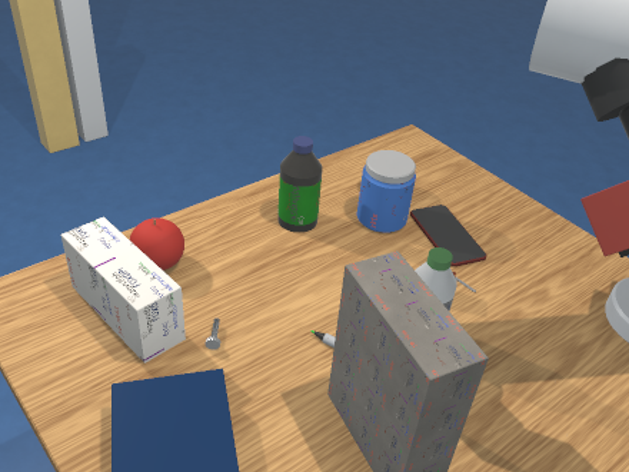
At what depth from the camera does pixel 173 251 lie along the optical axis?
3.024 feet

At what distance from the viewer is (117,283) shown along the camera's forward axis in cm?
79.6

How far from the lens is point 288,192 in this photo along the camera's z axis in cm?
100.3

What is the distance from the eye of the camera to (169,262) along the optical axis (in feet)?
3.038

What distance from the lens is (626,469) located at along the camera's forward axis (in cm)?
75.1

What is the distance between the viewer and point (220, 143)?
251.8 centimetres

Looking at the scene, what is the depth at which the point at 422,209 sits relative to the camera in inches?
43.47

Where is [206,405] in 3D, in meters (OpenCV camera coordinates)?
(-0.119, 0.187, 0.728)

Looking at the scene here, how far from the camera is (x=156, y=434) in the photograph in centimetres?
69.6

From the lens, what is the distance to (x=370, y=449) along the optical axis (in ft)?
2.360
